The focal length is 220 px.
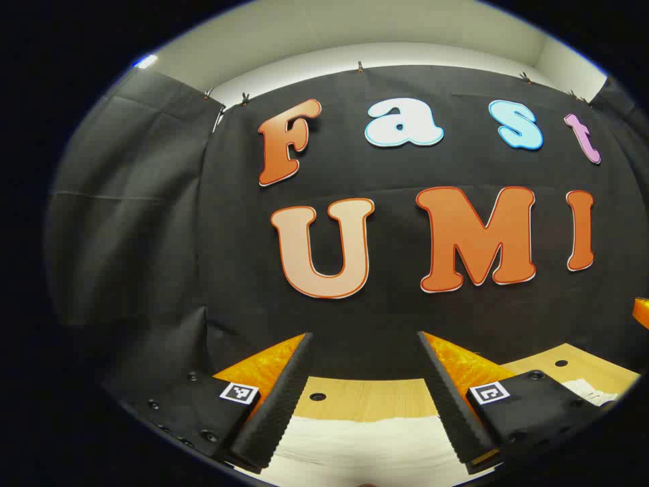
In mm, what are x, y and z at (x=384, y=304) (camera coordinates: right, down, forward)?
(152, 183, 528)

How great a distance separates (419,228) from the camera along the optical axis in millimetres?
486

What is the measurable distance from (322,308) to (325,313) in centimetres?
1.9

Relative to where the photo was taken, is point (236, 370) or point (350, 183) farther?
point (350, 183)

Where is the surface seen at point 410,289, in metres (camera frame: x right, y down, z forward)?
(0.214, 0.134, 0.501)

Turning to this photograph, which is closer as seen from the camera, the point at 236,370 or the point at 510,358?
the point at 236,370

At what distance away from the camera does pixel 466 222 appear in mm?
430

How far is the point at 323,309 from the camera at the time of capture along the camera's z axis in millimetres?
595

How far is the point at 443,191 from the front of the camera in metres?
0.449

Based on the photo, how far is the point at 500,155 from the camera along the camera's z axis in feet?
1.239

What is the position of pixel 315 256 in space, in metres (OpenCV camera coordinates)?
(-0.026, 0.041, 0.596)

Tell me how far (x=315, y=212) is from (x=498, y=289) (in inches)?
21.31

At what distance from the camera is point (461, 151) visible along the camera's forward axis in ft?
1.399

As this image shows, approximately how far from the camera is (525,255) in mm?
359

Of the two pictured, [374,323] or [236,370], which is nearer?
[236,370]

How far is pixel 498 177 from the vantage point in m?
0.388

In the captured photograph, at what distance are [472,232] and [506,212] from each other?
111 millimetres

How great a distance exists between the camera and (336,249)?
0.572 m

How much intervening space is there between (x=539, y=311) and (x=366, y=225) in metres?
0.565

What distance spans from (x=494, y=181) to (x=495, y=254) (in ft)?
0.695

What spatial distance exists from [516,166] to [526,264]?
0.968 ft
